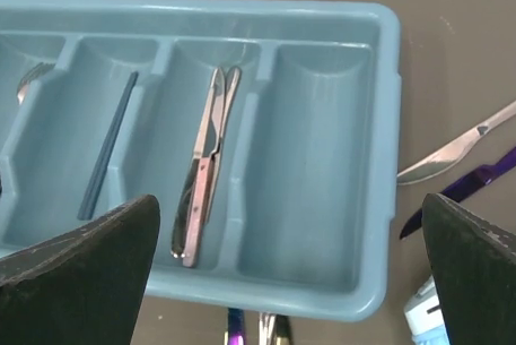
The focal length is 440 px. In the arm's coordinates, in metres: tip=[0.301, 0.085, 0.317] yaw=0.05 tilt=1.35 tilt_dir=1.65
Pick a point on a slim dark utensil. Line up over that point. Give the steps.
Slim dark utensil: at (88, 209)
Going straight down, the gripper lands at: (326, 296)
Offset right in the image: about -0.261 m
Offset up in the image: about 0.106 m
Image right, in the arm's axes = (cos(yaw), sin(yaw)) = (cos(0.05), sin(0.05)) = (0.999, 0.050)
Image up, in the arm's axes = (-sin(yaw), cos(yaw)) = (-0.050, 0.999)
Move = offset right * image right + offset up * image up = -0.261 * (0.999, 0.050) + 0.106 * (-0.050, 0.999) = (-0.266, 0.093) m
Goal = tip + move = (0.301, 0.085) + (-0.266, 0.093) = (0.035, 0.178) m
Length of the move = sqrt((-0.266)^2 + 0.093^2) = 0.282 m
Lined up already (within 0.02 m)? 0.282 >= 0.02, so no
